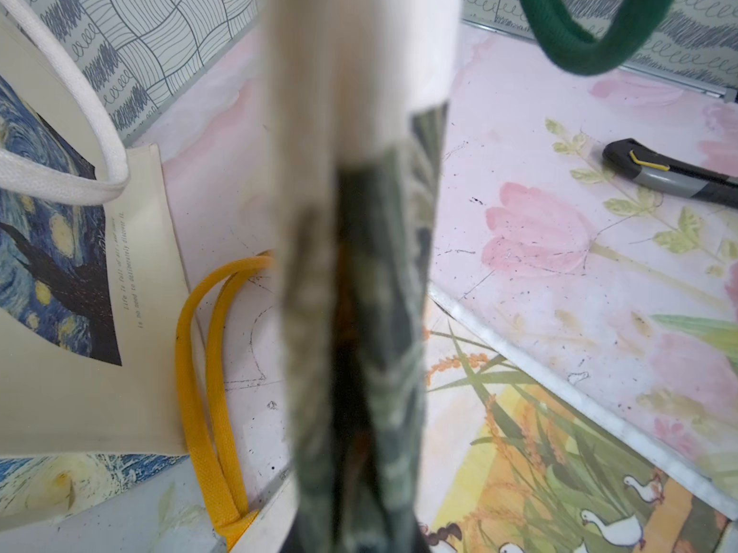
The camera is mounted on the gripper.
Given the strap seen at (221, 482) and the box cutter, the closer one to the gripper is the strap.
